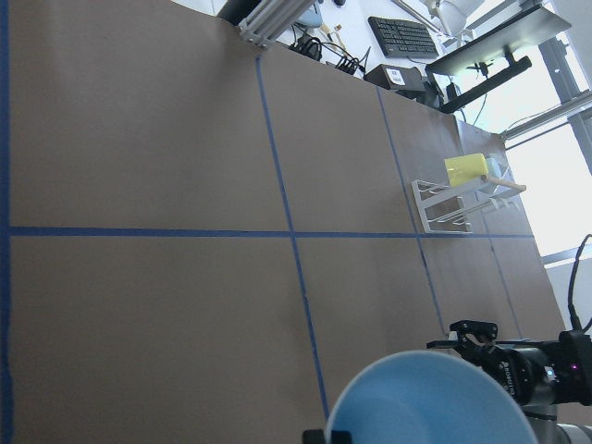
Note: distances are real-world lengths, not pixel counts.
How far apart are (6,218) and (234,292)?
11.13 inches

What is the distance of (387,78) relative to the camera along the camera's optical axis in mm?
1233

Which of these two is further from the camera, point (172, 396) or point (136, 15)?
point (136, 15)

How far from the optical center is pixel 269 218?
0.689m

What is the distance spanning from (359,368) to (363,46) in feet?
3.336

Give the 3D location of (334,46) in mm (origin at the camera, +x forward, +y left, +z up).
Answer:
(1204, -106, 498)

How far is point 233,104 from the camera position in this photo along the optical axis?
717 millimetres

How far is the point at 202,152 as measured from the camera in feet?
2.102

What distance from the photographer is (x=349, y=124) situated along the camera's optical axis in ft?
3.093

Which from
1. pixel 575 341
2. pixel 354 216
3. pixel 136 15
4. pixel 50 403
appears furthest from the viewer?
pixel 354 216

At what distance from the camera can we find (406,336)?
83.5cm

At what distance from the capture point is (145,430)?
0.463 meters

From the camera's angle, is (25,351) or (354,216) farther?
(354,216)

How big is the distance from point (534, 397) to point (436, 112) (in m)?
0.958

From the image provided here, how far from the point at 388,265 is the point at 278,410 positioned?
39.4 cm

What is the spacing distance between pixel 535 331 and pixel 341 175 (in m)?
0.850

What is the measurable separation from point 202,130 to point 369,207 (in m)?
0.393

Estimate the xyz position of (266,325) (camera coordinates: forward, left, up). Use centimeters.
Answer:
(61.8, 4.3, -14.5)

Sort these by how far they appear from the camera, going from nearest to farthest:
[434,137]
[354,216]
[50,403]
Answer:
[50,403]
[354,216]
[434,137]

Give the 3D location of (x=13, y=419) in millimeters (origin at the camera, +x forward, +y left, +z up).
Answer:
(389, 258, -178)

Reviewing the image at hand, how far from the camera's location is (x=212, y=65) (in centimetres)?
71.4

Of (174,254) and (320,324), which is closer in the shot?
(174,254)

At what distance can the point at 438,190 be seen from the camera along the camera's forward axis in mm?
1136
